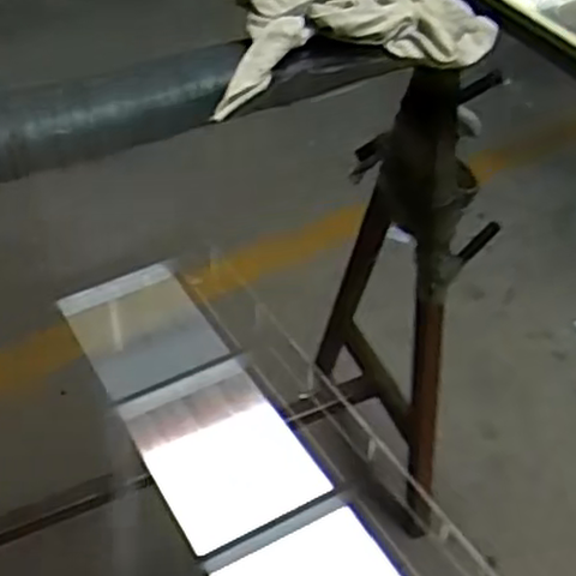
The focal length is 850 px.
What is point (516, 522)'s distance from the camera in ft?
5.291

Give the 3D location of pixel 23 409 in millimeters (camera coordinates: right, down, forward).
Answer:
(-513, 233, 1636)

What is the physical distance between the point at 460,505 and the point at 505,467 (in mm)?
118

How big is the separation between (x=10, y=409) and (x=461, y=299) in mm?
947

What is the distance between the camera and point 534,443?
1.701 meters

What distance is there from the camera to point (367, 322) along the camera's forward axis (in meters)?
2.057

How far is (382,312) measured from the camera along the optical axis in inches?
80.18

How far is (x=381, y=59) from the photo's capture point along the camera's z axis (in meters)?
0.885

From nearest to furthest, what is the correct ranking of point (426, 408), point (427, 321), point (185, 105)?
point (185, 105) < point (427, 321) < point (426, 408)

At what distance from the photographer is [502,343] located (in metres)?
1.804

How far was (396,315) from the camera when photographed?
80.41 inches

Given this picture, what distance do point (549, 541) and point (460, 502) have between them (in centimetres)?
15.9

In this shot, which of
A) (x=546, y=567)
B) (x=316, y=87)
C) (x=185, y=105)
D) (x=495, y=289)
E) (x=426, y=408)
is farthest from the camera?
(x=495, y=289)

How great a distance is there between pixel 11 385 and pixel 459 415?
0.875 m

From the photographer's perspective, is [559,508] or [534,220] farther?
[534,220]

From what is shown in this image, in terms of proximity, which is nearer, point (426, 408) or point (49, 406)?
point (426, 408)

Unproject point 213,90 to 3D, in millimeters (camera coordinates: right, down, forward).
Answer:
(-75, -197, 830)

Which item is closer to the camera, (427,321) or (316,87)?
(316,87)

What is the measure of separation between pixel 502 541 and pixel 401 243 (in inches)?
27.88

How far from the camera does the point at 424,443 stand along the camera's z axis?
4.493ft

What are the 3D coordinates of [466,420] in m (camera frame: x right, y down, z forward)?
(0.340, 0.251, 1.719)

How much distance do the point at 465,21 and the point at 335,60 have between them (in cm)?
13.6

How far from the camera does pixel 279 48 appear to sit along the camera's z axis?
81.6 cm
